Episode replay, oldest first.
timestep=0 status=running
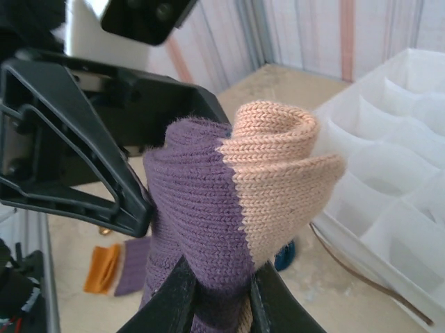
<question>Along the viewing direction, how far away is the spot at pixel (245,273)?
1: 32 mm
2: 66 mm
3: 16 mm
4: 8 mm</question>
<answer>2</answer>
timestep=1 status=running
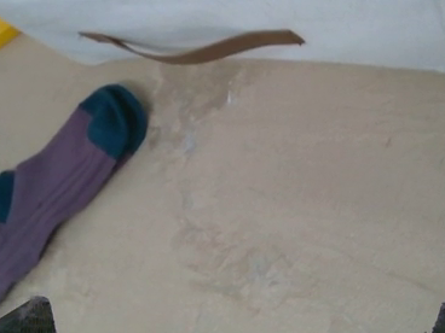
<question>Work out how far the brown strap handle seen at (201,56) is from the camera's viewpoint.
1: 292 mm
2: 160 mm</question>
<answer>1</answer>
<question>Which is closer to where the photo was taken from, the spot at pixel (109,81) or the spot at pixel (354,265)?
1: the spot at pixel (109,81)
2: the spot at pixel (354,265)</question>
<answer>2</answer>
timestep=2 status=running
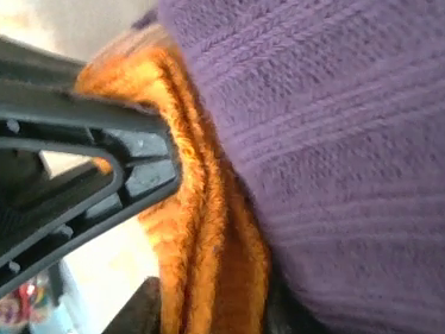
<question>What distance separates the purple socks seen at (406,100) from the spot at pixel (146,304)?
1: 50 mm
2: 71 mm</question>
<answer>1</answer>
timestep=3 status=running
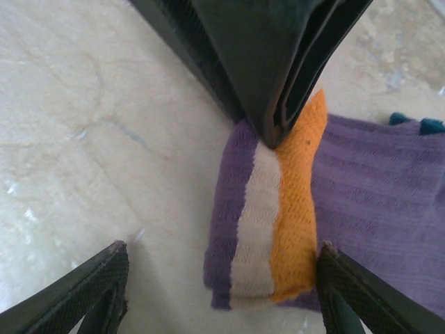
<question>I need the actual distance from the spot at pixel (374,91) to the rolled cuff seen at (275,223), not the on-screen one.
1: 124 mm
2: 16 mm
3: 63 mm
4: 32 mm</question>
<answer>1</answer>
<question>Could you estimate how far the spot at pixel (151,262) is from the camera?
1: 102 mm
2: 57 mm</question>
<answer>1</answer>
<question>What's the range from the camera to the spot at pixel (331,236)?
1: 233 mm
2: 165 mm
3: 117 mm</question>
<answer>3</answer>
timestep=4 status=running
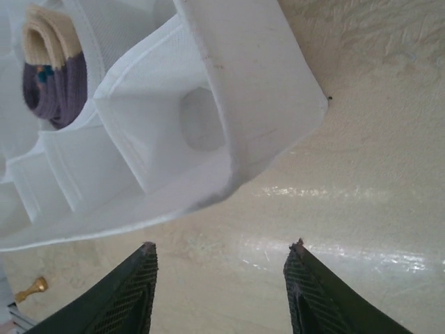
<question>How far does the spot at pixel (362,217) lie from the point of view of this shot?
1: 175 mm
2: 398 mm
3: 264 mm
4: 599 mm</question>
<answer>1</answer>
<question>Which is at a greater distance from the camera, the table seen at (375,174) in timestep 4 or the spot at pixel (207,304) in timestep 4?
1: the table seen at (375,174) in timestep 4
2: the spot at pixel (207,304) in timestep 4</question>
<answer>2</answer>
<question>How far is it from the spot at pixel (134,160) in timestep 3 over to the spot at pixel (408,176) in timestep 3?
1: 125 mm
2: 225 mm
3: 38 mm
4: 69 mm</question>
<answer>1</answer>
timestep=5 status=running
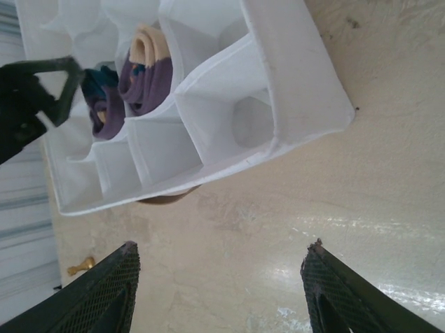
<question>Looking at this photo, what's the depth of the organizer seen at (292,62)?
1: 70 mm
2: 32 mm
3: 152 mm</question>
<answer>3</answer>
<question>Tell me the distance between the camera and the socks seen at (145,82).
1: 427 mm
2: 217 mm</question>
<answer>2</answer>
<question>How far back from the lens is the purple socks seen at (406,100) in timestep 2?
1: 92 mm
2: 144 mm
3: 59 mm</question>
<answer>3</answer>
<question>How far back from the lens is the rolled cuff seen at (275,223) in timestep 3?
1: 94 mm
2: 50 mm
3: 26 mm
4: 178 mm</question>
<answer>1</answer>
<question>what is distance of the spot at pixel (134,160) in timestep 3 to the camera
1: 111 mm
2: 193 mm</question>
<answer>1</answer>
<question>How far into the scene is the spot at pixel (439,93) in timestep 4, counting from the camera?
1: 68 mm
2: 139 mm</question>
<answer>2</answer>
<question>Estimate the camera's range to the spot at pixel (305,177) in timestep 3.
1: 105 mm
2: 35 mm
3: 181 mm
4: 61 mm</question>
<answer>1</answer>
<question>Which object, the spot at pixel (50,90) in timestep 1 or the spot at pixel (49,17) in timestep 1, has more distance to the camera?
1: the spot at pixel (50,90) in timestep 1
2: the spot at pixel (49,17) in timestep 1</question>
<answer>1</answer>
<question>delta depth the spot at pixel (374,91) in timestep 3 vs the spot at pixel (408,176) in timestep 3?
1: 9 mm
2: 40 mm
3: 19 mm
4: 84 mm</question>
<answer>2</answer>
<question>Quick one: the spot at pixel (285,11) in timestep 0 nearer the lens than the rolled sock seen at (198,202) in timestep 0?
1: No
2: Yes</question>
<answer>1</answer>
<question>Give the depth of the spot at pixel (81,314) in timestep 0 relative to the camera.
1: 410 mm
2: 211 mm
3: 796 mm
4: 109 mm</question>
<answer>1</answer>
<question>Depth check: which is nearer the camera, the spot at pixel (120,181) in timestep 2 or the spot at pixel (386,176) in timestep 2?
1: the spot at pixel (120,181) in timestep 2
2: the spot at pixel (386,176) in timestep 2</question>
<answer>2</answer>
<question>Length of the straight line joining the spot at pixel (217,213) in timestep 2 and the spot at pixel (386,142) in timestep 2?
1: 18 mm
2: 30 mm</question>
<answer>2</answer>
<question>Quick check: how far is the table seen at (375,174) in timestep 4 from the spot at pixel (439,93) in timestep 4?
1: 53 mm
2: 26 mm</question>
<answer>1</answer>
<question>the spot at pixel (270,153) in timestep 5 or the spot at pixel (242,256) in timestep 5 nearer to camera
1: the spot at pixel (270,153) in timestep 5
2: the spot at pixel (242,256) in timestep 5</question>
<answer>1</answer>
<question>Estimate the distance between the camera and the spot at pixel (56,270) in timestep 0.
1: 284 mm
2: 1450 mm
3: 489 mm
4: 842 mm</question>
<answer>3</answer>
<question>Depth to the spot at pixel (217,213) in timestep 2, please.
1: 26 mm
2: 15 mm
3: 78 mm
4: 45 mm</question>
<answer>3</answer>
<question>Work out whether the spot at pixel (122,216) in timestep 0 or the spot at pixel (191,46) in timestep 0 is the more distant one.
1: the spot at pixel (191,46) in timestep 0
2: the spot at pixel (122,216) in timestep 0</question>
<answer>1</answer>
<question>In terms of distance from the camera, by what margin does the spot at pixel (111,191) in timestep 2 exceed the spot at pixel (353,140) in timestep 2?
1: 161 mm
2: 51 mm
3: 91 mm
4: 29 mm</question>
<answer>4</answer>
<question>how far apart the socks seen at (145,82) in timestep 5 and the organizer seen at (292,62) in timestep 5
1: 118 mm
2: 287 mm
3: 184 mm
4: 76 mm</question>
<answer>1</answer>
